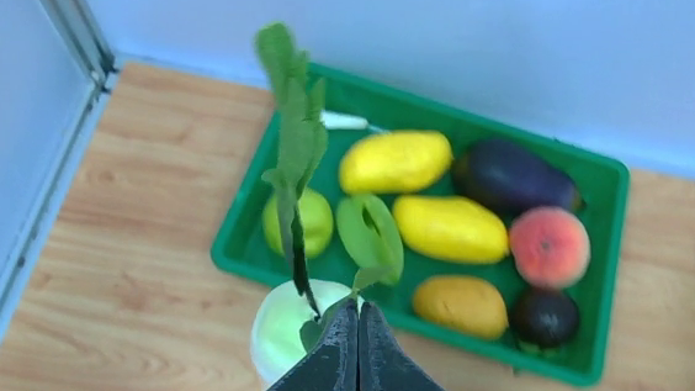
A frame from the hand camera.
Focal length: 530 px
Would a 10 cm slot accommodate the yellow fruit at [451, 230] widthwise? Yes or no?
Answer: yes
What is the direct line distance between the purple eggplant at [505, 176] and the yellow fruit at [451, 230]? Answer in cm. Digits only.
Answer: 7.8
What's the minimum gripper opening that fits around the purple eggplant at [505, 176]? Answer in cm. Digits only.
Answer: 6.9
Work out how far the green plastic tray is from the camera's viewpoint. Answer in cm. Digits only.
Answer: 57.9
